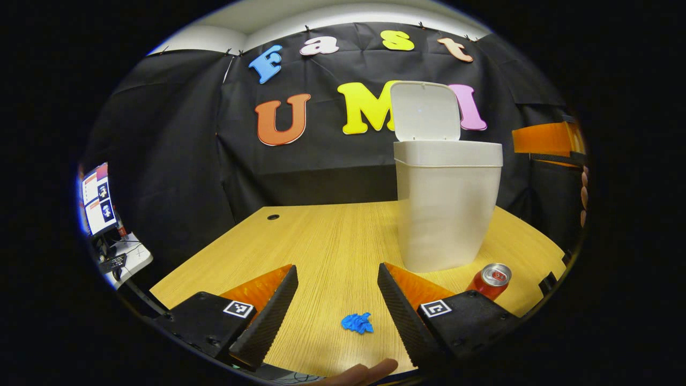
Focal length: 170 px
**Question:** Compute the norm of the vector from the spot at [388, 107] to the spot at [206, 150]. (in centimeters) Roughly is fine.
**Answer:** roughly 89 cm

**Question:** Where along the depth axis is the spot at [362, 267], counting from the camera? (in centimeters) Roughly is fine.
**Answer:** roughly 33 cm

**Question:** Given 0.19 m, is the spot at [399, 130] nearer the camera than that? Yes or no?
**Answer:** no

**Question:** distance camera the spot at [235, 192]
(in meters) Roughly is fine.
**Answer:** roughly 0.76 m

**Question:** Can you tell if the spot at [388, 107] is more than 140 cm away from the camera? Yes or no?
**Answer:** no

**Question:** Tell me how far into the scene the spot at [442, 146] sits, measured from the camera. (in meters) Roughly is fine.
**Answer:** roughly 0.19 m

